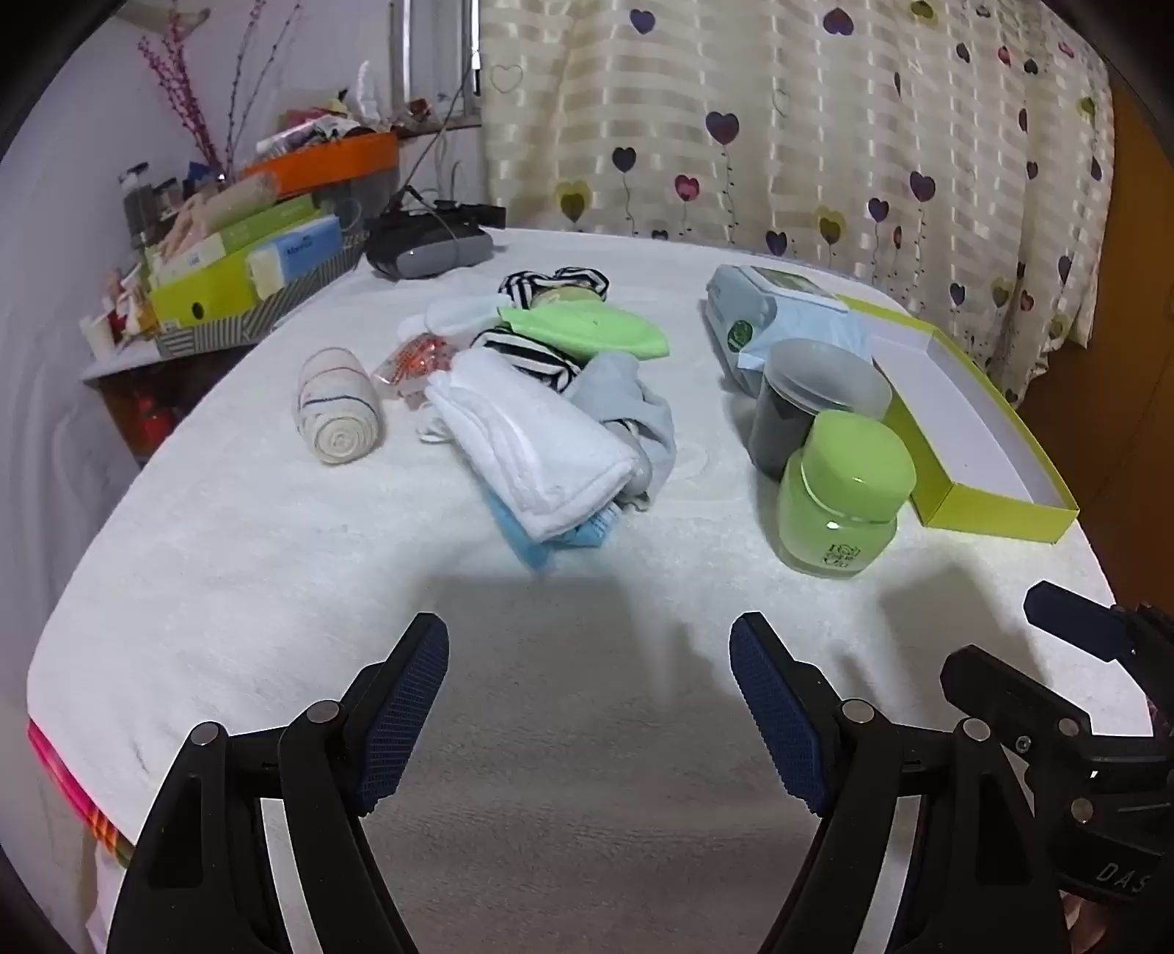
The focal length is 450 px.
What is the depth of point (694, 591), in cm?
17.8
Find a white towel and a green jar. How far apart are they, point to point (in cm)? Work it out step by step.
White towel: pixel (556, 465), depth ~ 15.5 cm
Green jar: pixel (845, 488), depth ~ 14.8 cm
Difference in the image plane ~ 10.6 cm
Depth difference = 15.5 - 14.8 = 0.7 cm
Straight-line distance = sqrt(difference in the image plane**2 + depth difference**2) = sqrt(10.6**2 + 0.7**2) = 10.6 cm
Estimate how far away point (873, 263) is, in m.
0.642
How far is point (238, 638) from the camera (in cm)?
14.8
